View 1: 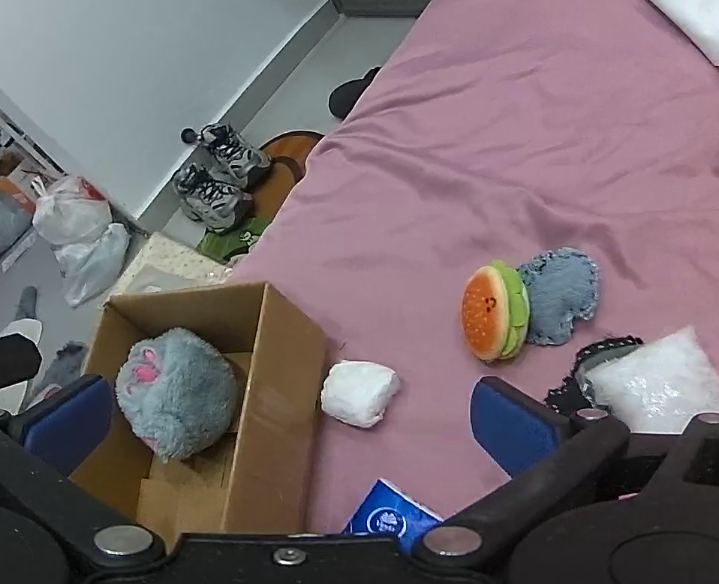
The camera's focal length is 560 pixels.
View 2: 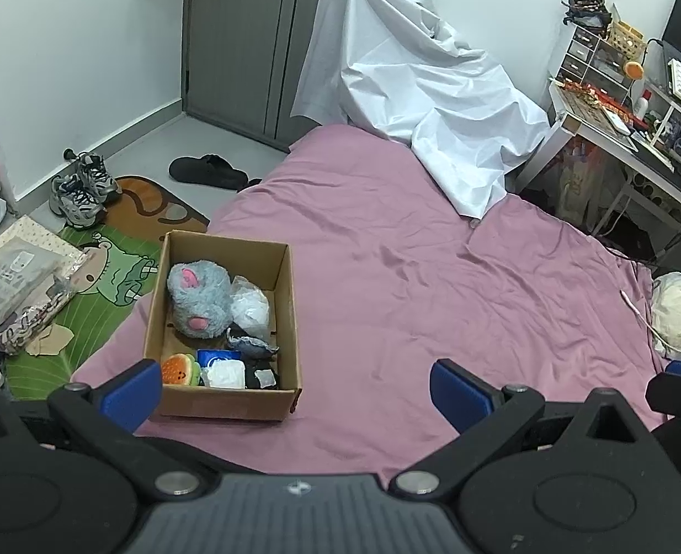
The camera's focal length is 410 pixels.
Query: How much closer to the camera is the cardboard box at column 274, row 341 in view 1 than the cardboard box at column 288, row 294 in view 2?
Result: 12 centimetres
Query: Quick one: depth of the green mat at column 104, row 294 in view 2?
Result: 96 centimetres
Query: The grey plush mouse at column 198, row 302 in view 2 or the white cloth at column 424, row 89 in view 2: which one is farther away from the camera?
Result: the white cloth
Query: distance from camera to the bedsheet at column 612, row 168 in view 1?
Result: 37 centimetres
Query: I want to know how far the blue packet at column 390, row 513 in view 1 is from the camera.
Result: 31 centimetres
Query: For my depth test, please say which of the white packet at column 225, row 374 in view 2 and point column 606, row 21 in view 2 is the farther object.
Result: point column 606, row 21 in view 2
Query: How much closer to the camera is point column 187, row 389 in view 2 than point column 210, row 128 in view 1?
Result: 95 centimetres
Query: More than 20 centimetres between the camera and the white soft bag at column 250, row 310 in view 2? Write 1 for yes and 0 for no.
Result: 1
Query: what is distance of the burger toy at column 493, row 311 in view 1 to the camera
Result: 32 centimetres
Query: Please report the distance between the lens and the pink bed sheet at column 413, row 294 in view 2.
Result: 59 centimetres
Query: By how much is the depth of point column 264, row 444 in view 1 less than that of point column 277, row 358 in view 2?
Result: 17 centimetres
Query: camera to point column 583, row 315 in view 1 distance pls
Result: 32 centimetres
